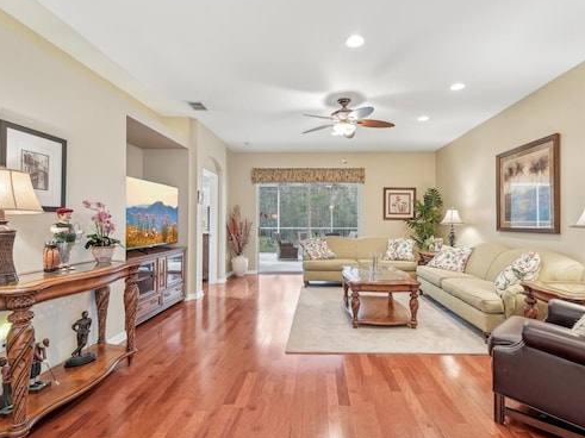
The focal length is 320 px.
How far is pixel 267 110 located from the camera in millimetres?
4511

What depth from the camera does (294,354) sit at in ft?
9.74

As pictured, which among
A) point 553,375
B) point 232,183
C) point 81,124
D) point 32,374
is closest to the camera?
point 553,375

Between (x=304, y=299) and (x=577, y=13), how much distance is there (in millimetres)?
4364

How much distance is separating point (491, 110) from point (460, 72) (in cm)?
156

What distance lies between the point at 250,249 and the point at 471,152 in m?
4.97

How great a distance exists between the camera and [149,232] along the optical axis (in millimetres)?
4227

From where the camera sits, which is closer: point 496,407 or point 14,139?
point 496,407

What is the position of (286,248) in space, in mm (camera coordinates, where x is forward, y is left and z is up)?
(7779, 101, -714)

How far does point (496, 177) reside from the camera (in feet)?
14.8

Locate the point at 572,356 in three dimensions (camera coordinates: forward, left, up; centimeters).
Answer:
(157, -150, -74)

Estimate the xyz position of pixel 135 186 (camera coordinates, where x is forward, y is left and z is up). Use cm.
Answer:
(398, 184, 39)

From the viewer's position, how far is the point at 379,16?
2.34 m

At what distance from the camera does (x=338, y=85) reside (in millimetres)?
3564

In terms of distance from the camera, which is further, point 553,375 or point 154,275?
point 154,275

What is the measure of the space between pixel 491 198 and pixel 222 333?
4.32 m

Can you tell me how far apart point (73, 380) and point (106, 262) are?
2.94ft

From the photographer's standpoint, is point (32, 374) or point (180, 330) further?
point (180, 330)

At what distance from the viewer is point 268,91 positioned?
383 centimetres

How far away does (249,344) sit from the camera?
10.6 feet

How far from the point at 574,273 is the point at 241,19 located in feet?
12.4

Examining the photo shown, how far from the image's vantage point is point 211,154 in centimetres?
589

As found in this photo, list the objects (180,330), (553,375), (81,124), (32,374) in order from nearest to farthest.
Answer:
(553,375), (32,374), (81,124), (180,330)
